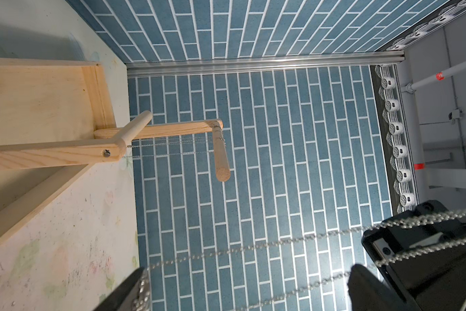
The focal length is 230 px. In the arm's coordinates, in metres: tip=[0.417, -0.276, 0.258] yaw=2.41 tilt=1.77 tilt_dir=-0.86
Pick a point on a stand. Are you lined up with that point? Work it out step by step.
Stand: at (38, 153)
Going straight down, the gripper lands at: (249, 268)
Gap right in the image ≈ -0.132 m
Gap up in the image ≈ 0.017 m
Image right, in the arm's axes = (cos(yaw), sin(yaw)) = (cos(2.41), sin(2.41)) = (-0.744, 0.668)
Image up, in the arm's axes = (-sin(yaw), cos(yaw)) = (-0.668, -0.744)
Move = gap right * image right + gap up * image up = -0.132 * (-0.744, 0.668) + 0.017 * (-0.668, -0.744) = (0.087, -0.101) m
Target = tip + move = (0.417, -0.276) + (0.087, -0.101) = (0.504, -0.377) m
Length of the move = sqrt(0.087^2 + (-0.101)^2) = 0.133 m
Lined up (within 0.02 m)? 0.133 >= 0.02, so no
